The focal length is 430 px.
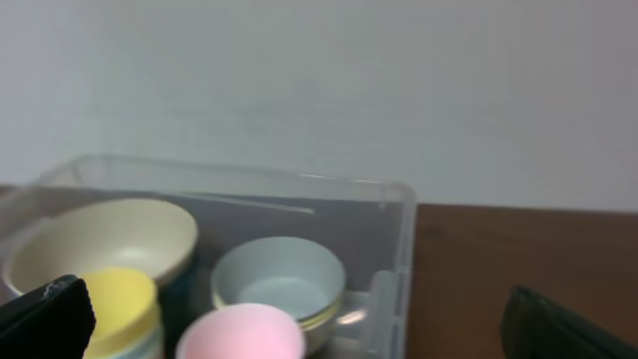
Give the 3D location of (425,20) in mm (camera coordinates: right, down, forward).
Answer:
(132, -198, 535)

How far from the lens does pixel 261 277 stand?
434 millimetres

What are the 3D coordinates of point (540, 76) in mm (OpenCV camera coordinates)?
(275, -129, 546)

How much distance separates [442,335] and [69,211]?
401 millimetres

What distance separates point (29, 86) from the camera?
661 mm

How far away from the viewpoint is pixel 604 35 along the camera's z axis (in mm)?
521

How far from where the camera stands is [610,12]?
512 mm

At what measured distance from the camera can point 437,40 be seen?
1.777 ft

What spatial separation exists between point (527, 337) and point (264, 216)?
0.39 metres

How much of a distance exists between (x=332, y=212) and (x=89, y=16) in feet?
1.54

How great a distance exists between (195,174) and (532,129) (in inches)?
17.00

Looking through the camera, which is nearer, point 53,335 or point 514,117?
point 53,335

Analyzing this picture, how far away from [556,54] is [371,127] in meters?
0.24

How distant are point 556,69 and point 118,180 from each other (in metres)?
0.55

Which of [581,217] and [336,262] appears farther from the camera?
[581,217]

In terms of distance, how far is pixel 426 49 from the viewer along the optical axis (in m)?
0.55

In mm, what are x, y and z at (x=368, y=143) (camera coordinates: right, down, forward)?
(69, -51, 610)

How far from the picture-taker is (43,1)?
1.959 feet

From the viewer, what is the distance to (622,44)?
524mm

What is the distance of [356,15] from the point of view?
0.54m

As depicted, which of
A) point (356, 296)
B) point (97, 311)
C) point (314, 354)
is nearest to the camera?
point (97, 311)

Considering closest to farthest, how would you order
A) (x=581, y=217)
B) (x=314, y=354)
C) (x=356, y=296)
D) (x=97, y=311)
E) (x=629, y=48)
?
(x=97, y=311) → (x=314, y=354) → (x=356, y=296) → (x=629, y=48) → (x=581, y=217)

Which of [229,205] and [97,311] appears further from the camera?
[229,205]
